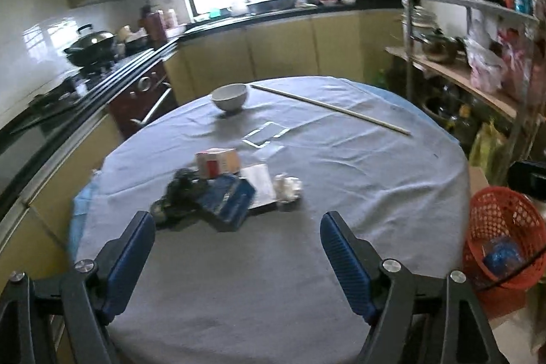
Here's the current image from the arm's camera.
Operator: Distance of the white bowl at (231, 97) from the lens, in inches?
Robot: roughly 26.9 inches
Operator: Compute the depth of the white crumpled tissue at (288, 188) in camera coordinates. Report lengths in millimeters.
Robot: roughly 388 millimeters
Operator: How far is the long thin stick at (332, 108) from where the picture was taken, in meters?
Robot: roughly 0.614 meters
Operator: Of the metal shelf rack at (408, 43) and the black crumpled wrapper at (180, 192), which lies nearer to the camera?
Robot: the black crumpled wrapper
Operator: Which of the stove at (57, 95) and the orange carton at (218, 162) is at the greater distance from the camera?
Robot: the stove
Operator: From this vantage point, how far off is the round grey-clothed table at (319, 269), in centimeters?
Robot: roughly 28.7 centimeters
